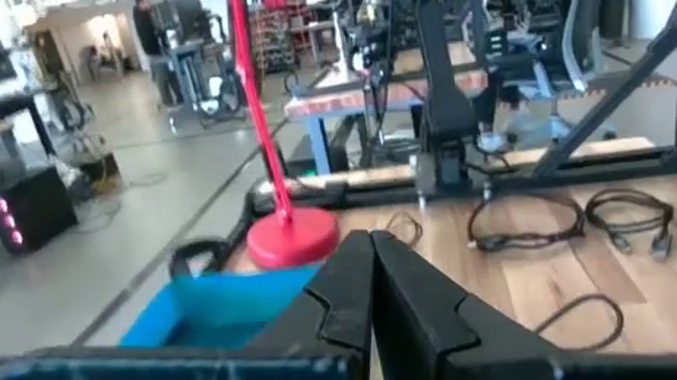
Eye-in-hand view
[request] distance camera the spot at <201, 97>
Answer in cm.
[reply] I'd estimate 583.7 cm.
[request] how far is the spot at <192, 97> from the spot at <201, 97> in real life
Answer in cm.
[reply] Looks like 10.6 cm.
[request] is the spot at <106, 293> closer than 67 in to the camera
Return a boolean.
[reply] false
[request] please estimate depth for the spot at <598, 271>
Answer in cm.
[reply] 57.1 cm or so.
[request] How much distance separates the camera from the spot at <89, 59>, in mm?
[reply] About 5017 mm.
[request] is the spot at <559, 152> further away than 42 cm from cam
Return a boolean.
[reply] true
